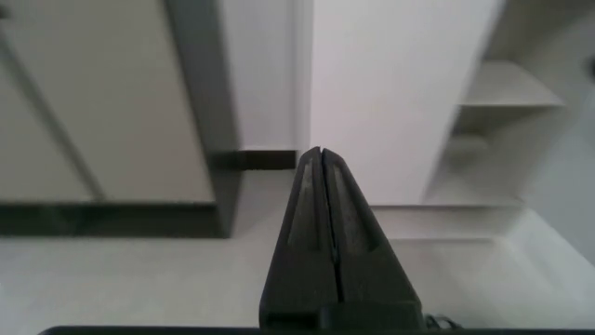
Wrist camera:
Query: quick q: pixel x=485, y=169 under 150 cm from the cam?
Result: Yes.
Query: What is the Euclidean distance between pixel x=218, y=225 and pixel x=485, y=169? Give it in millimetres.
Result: Around 605 mm, point to point.
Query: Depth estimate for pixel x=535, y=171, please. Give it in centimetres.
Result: About 57.4 cm from the camera.
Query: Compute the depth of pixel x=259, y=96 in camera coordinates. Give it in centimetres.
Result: Maybe 73.2 cm.
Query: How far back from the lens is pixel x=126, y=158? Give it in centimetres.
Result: 52.3 cm from the camera.
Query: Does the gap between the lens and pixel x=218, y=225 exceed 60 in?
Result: No.
